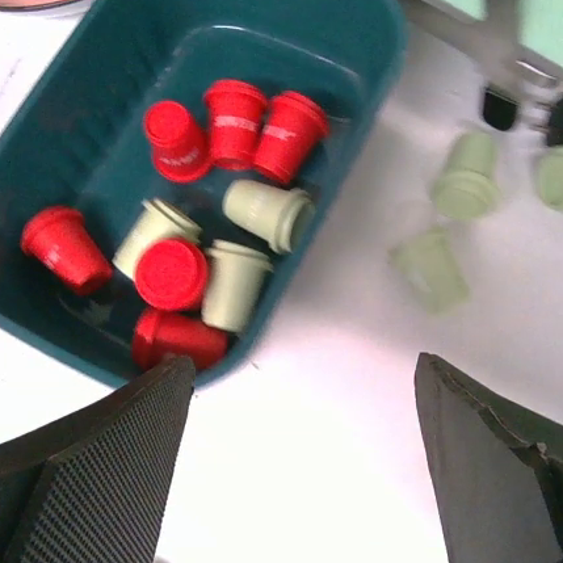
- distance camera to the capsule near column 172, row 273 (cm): 24.4
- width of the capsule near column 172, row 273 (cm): 3.4
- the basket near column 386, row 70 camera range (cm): 26.1
